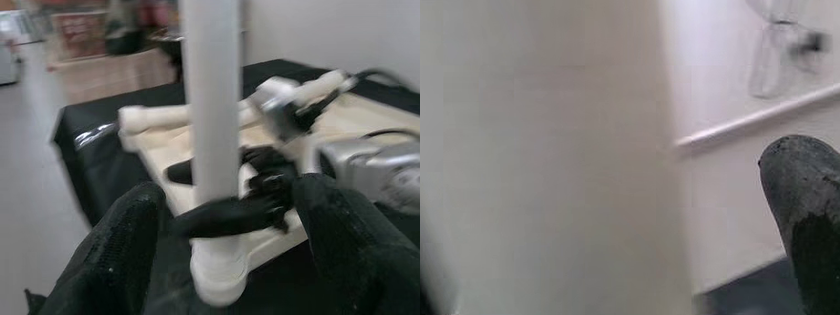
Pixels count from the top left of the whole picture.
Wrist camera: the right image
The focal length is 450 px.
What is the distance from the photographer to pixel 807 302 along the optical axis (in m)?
0.085

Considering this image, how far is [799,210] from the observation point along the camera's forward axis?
3.39 inches

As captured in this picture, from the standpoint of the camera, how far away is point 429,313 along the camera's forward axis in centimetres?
7.0

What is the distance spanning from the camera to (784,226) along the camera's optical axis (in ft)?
0.302

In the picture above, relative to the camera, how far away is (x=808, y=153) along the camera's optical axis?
0.091 meters

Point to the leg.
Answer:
(531, 109)

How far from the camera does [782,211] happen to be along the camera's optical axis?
0.093m

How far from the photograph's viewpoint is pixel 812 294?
8.2 centimetres

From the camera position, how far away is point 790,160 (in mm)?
92

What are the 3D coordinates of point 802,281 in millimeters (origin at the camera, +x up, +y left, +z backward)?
(-22, -30, -85)
